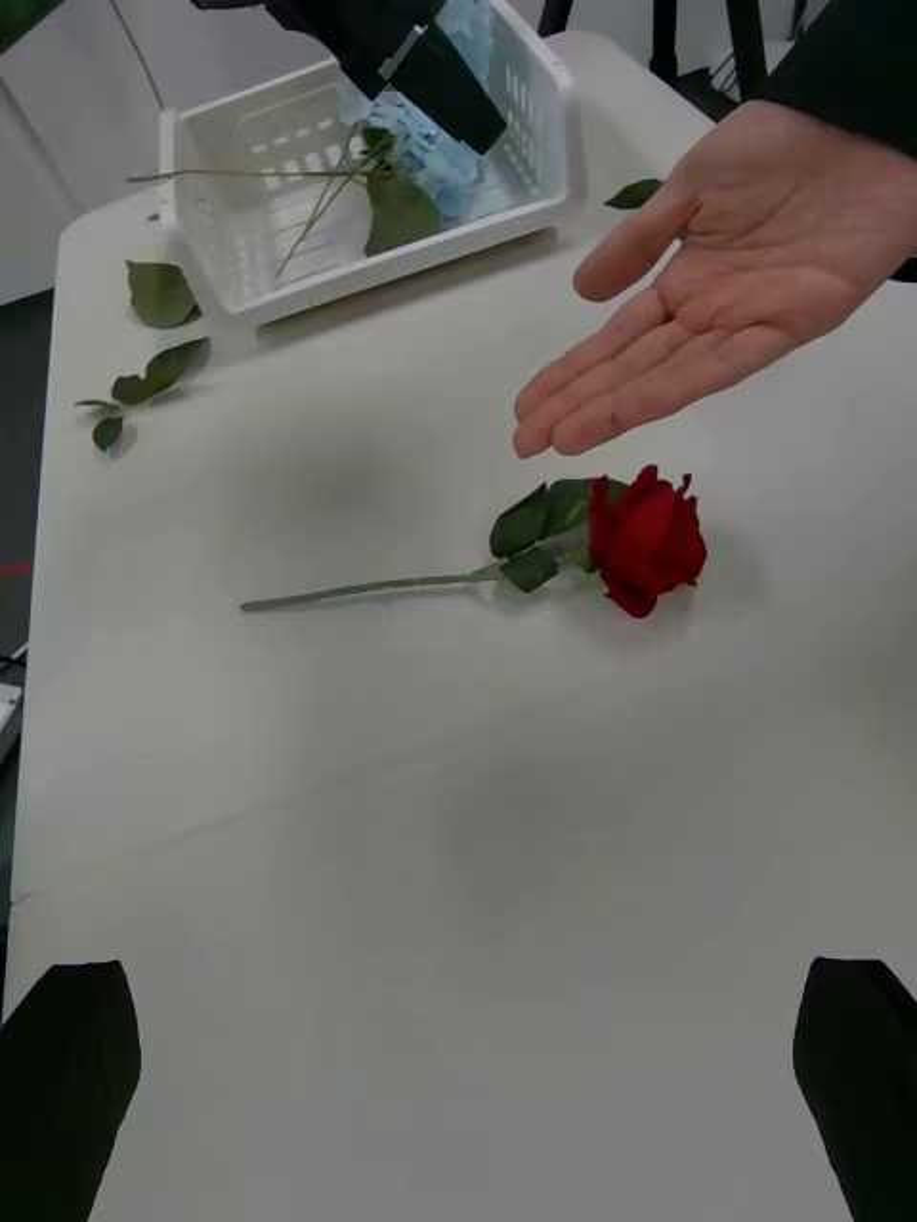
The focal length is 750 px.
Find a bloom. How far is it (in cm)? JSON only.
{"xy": [644, 541], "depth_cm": 41.9}
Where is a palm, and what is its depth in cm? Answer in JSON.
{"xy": [774, 231], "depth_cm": 27.6}
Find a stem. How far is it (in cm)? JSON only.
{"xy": [491, 569], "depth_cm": 49.9}
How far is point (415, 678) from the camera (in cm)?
46.8
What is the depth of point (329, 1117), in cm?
34.8
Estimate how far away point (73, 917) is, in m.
0.431
